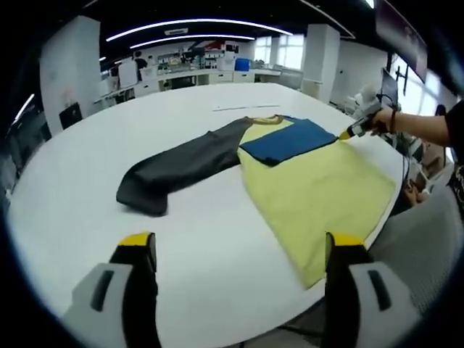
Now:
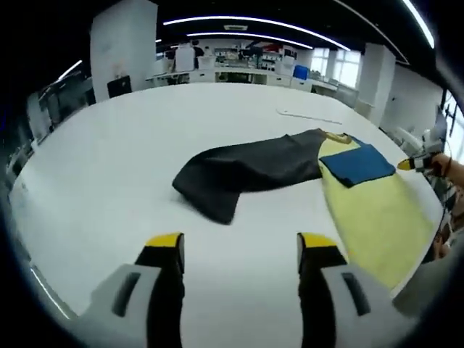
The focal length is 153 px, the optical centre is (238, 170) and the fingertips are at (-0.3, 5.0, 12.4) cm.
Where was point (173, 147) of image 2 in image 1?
[118, 165]
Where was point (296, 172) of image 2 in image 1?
[212, 164]
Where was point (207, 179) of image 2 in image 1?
[142, 187]
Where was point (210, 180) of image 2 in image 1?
[143, 188]
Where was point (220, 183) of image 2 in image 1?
[150, 189]
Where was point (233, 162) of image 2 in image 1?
[155, 169]
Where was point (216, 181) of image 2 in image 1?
[147, 189]
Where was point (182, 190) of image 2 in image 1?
[124, 200]
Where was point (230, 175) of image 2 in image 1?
[154, 180]
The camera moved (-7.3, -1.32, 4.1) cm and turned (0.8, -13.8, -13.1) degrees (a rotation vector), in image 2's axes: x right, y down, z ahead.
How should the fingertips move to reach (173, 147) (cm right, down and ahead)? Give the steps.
In image 1: (118, 165)
Lens distortion: too large to triangulate
Depth by eye ≈ 29.6 cm
Right of the camera ≈ -13.6 cm
Down from the camera ≈ -4.8 cm
Offset = (right, down, depth) − fingertips = (-13.6, -4.8, 29.6) − (-0.3, 5.0, 12.4) = (-13.3, -9.8, 17.2) cm
Is that point where the fingertips would close? no
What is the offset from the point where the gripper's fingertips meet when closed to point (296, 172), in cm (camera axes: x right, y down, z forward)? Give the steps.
In image 1: (212, 164)
Lens distortion: small
With the camera's turn undone = (212, 164) rotated by (-0.8, 13.8, 13.1) degrees = (251, 165)
Shift in x = 251 − 296 = -45 px
Pixels from centre = 251 − 238 = 13 px
Depth = (focal length × move right − pixels from centre × move ahead) / shift = (153 × (-7.3) − 13 × 4.1) / (-45) = (-1116.9 − 53.3) / (-45) = -1170.2 / (-45) = 26.0 cm
Right of the camera ≈ 10.3 cm
Down from the camera ≈ 0.3 cm
Offset = (right, down, depth) − fingertips = (10.3, 0.3, 26.0) − (-0.3, 5.0, 12.4) = (10.6, -4.7, 13.6) cm
Is that point where the fingertips would close? no
